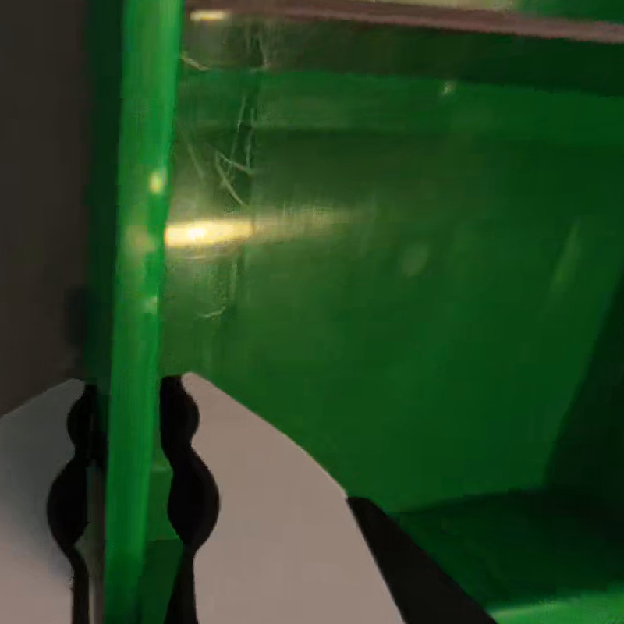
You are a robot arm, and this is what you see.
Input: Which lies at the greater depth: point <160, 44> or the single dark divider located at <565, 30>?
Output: single dark divider located at <565, 30>
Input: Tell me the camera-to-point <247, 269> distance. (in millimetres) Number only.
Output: 176
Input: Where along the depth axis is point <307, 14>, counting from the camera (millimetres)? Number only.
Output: 120
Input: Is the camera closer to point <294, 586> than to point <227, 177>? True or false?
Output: true
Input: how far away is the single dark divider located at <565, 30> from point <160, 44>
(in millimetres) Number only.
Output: 89
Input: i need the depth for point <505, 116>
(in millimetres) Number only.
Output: 203
